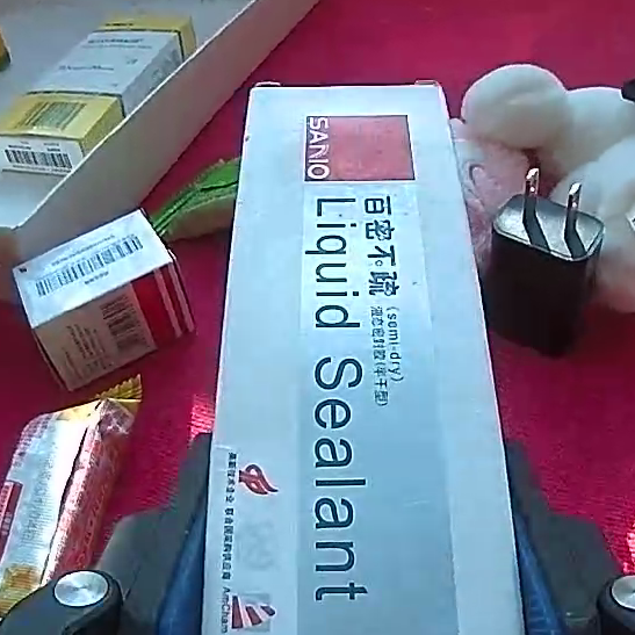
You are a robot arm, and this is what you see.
**Question:** For a person standing where the camera is and facing the same way, which hand, right or left, is nearer to the pink-white plush?
**Answer:** right

**Question:** Suppose the black charger gets nudged to the right in the picture; would it end up more centred?
**Answer:** no

**Question:** Moving the black charger away from the photo's centre by pushing: which side is the pusher on, left or right?
**Answer:** left

